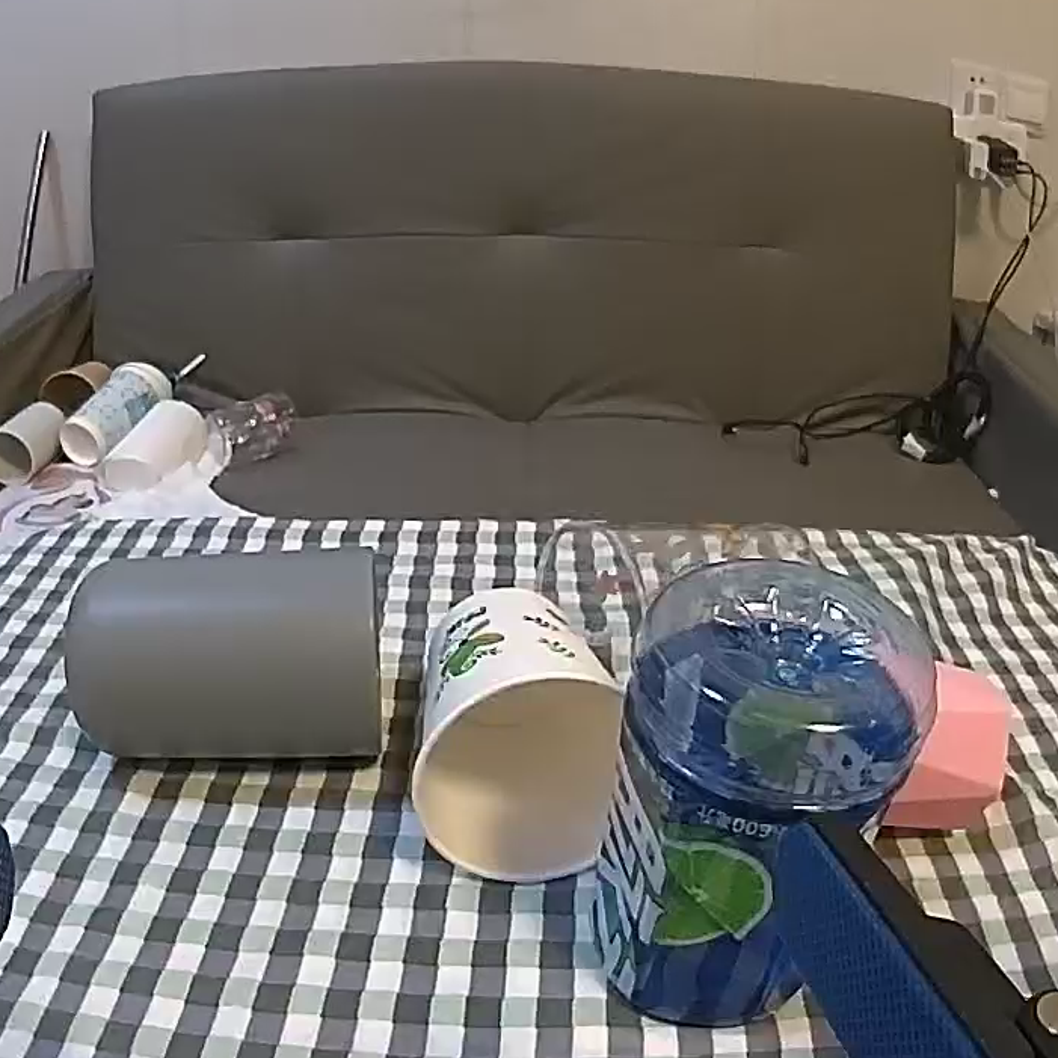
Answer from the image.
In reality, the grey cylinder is seven centimetres wide.
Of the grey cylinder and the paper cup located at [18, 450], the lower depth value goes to the grey cylinder.
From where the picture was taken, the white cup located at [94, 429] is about one hundred two centimetres away.
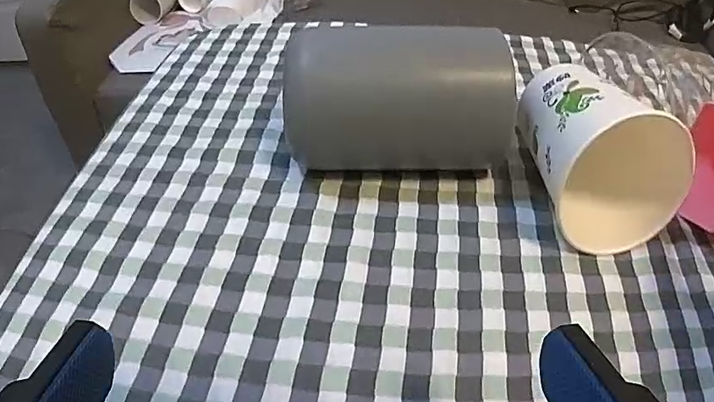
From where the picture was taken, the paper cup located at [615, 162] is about twenty centimetres away.
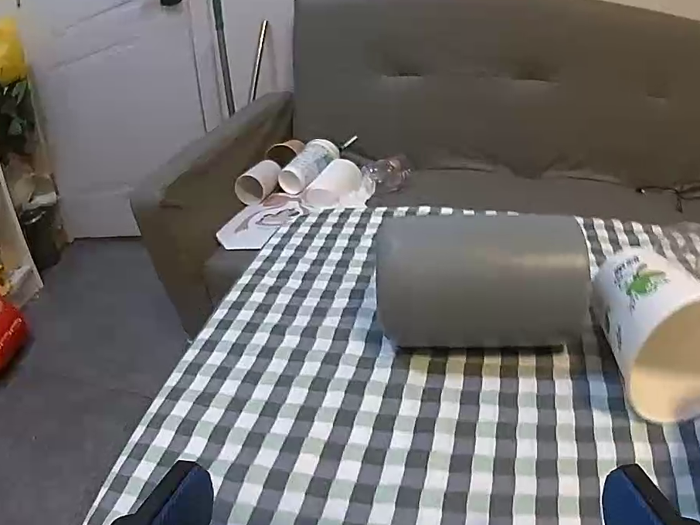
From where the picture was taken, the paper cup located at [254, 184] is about ninety-three centimetres away.
